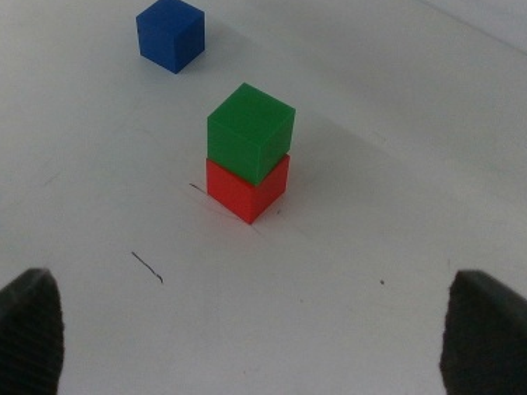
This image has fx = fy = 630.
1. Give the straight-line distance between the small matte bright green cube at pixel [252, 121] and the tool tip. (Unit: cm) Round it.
37 cm in a straight line.
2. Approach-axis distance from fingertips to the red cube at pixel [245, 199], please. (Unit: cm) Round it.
38 cm along the approach axis.
